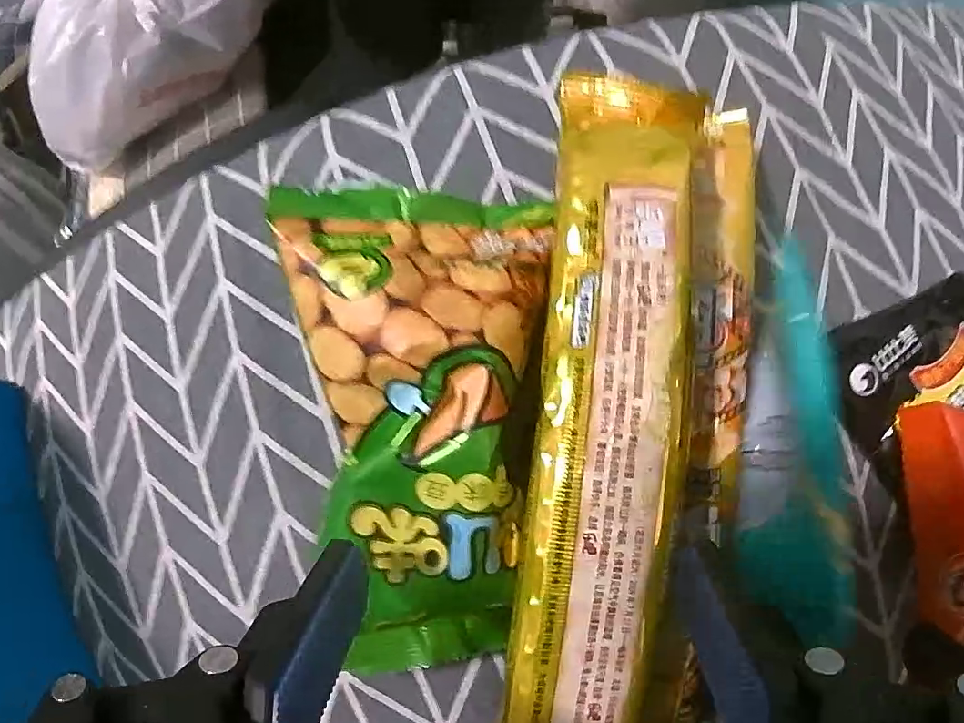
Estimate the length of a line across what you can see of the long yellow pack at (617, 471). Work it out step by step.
True size ≈ 3.2 cm
Endpoints: (533, 461), (682, 479)
Size in pixels = √((682 − 533)² + (479 − 461)²) = 150 px
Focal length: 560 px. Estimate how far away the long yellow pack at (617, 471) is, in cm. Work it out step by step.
Depth = focal length × true size ÷ size in pixels = 560 × 3.2 ÷ 150 = 11.9 cm
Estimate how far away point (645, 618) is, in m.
0.11
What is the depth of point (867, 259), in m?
0.17
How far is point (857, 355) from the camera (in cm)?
16.1
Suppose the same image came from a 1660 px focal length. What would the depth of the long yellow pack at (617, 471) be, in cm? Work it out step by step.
Depth = focal length × true size ÷ size in pixels = 1660 × 3.2 ÷ 150 = 35.4 cm
